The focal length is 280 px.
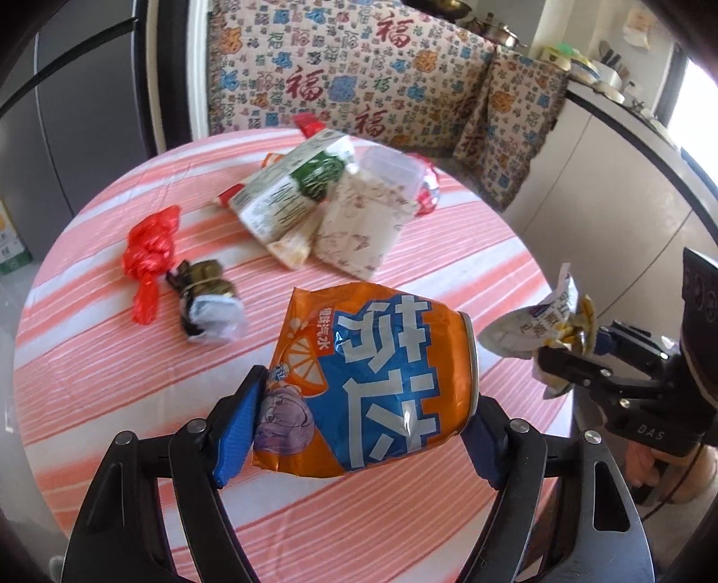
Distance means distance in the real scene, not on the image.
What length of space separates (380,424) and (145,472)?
0.076m

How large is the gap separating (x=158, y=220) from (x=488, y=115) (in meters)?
1.113

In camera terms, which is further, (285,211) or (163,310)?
(285,211)

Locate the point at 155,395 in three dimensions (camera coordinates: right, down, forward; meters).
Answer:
(-0.142, 0.065, 0.152)

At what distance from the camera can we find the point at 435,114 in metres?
0.866

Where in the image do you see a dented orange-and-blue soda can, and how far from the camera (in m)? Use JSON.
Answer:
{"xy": [377, 385], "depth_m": 0.083}

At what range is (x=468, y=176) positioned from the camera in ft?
3.394

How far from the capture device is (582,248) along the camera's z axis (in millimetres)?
666

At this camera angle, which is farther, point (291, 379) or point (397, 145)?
point (397, 145)

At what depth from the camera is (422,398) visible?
79 millimetres

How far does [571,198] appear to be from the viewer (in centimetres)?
66.8

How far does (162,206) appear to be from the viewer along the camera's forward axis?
0.264 metres

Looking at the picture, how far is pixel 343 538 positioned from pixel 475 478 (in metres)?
0.099

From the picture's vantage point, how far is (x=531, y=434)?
0.064m

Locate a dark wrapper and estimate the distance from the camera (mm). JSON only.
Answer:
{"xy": [204, 300], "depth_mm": 173}

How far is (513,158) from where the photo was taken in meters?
0.806

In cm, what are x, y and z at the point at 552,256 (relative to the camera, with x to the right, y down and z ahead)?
(69.1, -16.7, 79.8)

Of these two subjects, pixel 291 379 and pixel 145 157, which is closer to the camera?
pixel 291 379

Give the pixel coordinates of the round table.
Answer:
(112, 372)

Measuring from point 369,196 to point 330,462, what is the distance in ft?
0.601
